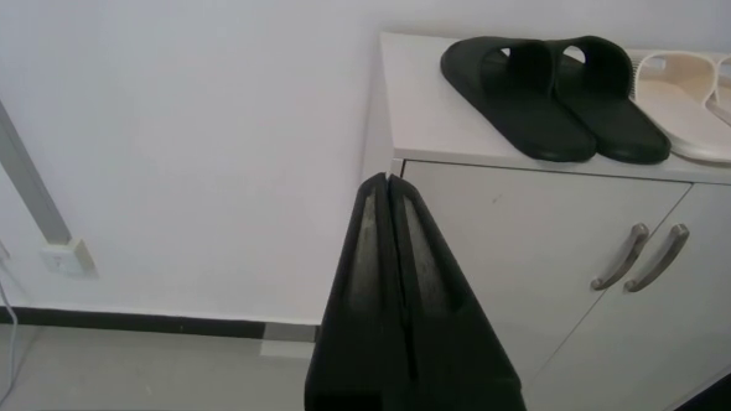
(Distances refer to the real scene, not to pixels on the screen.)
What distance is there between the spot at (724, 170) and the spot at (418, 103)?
18.9 cm
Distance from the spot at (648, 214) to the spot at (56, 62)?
51.6 cm
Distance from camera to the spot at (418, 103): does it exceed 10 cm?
yes
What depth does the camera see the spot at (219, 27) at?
36.8 cm
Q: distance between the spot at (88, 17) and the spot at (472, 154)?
36.8 cm
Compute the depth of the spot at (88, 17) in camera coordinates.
35.7 cm
